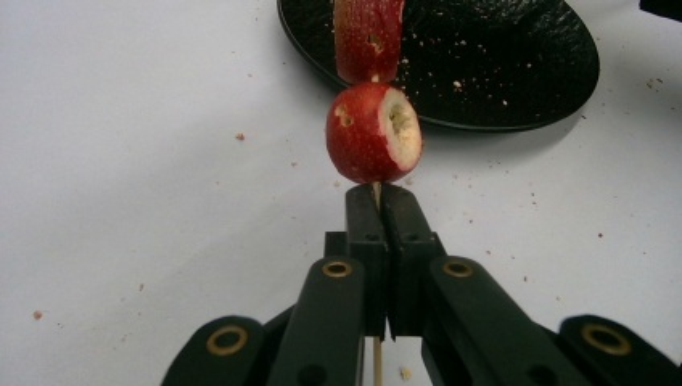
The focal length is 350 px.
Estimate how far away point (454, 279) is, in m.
0.068
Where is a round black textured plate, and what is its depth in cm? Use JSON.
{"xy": [497, 69], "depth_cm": 22.1}
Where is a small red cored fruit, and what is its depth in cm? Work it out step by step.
Location: (372, 121)
Edges: (370, 82), (377, 180)
Size in the image = √((377 − 370)² + (180 − 82)²) = 98 px
True size ≈ 2.4 cm
Distance from the camera = focal length × true size / size in the image = 350 × 2.4 / 98 = 8.6 cm
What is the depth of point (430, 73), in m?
0.211
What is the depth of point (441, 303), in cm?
6.4
